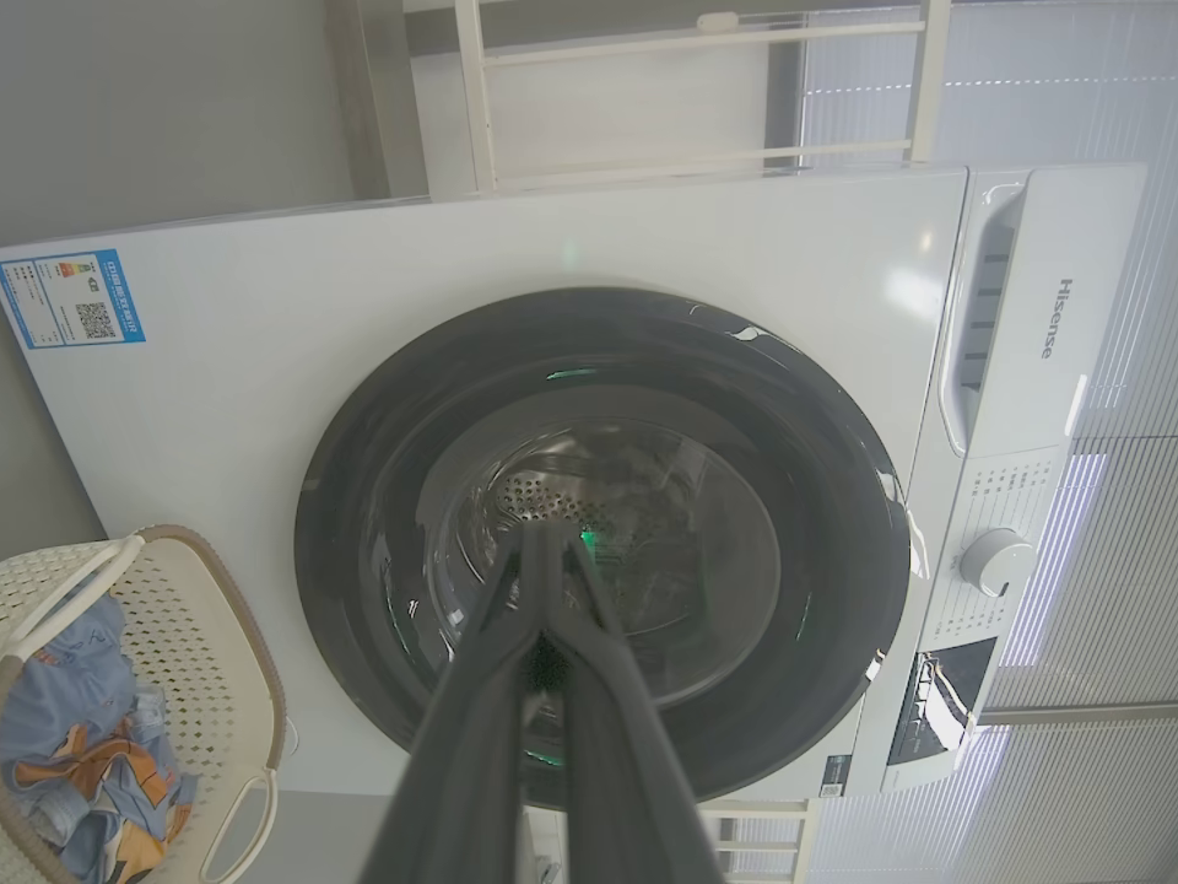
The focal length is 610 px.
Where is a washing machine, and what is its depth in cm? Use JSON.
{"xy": [746, 370], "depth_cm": 40.4}
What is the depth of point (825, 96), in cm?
115.5
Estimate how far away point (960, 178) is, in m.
0.372
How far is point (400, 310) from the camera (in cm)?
42.1
